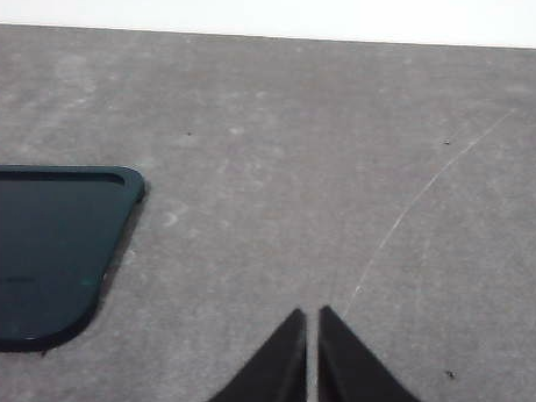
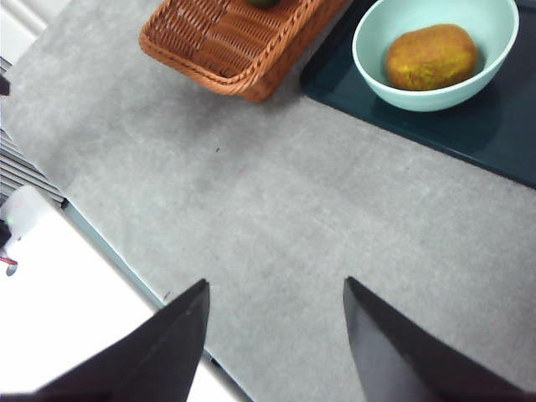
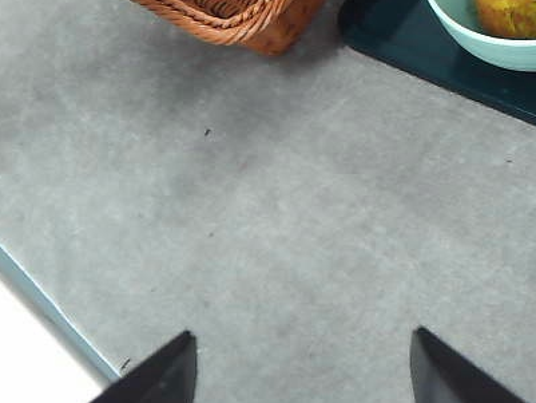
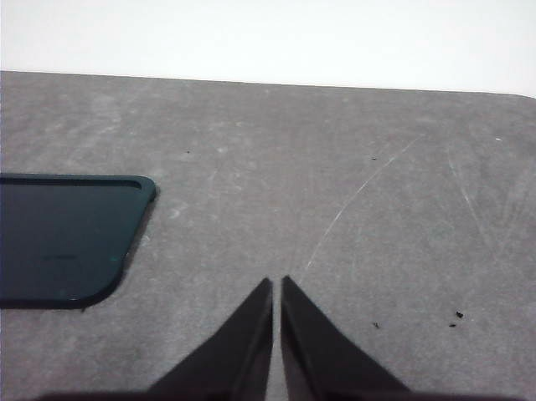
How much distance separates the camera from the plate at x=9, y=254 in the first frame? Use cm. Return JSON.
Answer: {"result_cm": 31.7}
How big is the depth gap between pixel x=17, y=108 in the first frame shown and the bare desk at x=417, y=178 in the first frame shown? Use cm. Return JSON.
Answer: {"result_cm": 8.9}
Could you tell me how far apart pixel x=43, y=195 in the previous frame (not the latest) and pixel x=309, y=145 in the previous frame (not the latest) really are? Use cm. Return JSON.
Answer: {"result_cm": 20.8}
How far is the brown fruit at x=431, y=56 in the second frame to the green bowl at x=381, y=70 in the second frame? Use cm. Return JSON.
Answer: {"result_cm": 5.0}
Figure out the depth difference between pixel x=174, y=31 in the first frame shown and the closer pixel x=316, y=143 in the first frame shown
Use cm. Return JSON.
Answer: {"result_cm": 24.1}
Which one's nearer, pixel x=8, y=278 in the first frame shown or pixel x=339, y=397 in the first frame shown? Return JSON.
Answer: {"result": "pixel x=339, y=397 in the first frame shown"}
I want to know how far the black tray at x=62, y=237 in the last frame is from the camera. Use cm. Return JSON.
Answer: {"result_cm": 30.5}
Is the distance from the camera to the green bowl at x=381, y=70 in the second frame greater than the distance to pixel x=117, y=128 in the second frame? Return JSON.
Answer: {"result": false}
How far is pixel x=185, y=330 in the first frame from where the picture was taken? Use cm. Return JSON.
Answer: {"result_cm": 27.2}
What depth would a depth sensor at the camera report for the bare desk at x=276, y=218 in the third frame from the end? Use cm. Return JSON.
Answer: {"result_cm": 34.8}
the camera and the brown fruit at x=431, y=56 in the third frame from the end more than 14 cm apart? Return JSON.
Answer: {"result": true}
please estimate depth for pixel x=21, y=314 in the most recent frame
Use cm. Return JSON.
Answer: {"result_cm": 24.5}
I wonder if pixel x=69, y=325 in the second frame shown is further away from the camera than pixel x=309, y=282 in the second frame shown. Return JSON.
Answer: {"result": true}
